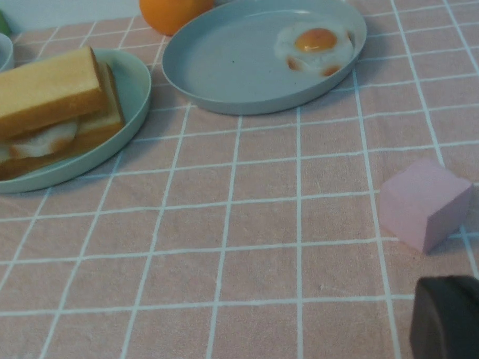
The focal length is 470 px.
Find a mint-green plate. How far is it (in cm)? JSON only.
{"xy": [130, 71], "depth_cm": 44.9}
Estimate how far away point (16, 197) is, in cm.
36.7
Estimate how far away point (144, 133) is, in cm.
39.8
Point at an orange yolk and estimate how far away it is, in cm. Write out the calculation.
Location: (317, 41)
Edges: (296, 40), (337, 40)
Size in the image = 337 - 296 = 41 px
Real size ~ 3.8 cm
Depth = focal length * real size / size in the image = 470 * 3.8 / 41 = 43.6 cm
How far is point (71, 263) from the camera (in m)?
0.311
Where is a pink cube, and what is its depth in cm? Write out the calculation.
Location: (424, 198)
Edges: (386, 181), (459, 225)
Size in the image = sqrt((459 - 386)**2 + (225 - 181)**2) = 85 px
Real size ~ 4.9 cm
Depth = focal length * real size / size in the image = 470 * 4.9 / 85 = 27.1 cm
